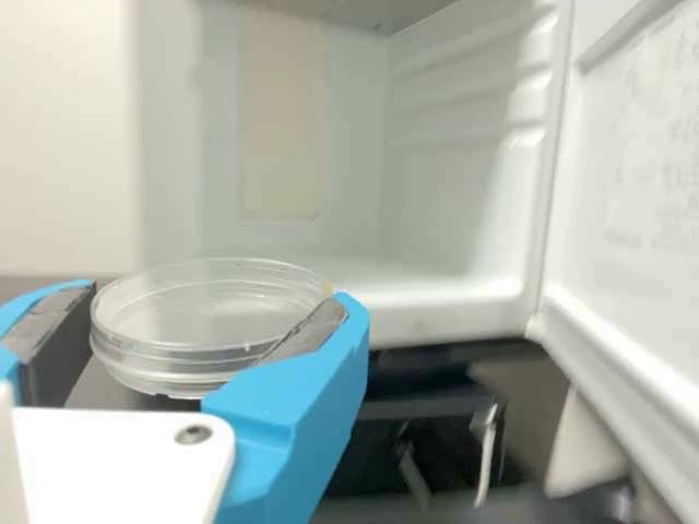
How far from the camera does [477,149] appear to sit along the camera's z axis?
471 mm

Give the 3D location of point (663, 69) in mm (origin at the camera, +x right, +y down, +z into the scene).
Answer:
(176, -107, 276)

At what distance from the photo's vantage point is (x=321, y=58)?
0.58 meters

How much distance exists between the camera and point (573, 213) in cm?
38.1

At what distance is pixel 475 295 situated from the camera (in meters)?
0.41

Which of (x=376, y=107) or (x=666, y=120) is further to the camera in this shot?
(x=376, y=107)

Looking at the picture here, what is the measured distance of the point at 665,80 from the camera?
0.898ft

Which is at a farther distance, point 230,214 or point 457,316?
point 230,214

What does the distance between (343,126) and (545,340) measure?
0.35 m

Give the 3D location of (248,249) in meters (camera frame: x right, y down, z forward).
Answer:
(-0.123, -0.014, 0.603)

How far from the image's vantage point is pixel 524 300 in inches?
16.50

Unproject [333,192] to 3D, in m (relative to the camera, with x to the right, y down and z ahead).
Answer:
(-0.019, -0.086, 0.618)

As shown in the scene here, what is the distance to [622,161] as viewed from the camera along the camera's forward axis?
316 mm

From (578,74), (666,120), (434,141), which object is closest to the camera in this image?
(666,120)

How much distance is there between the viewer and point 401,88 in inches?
23.31

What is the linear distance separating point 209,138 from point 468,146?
0.29 metres

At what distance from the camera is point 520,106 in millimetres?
418

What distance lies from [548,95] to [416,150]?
0.628ft

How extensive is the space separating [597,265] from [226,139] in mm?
411

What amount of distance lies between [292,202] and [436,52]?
9.18 inches

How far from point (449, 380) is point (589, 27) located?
0.29 meters

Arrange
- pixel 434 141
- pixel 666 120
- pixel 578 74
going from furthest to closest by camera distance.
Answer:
pixel 434 141 → pixel 578 74 → pixel 666 120
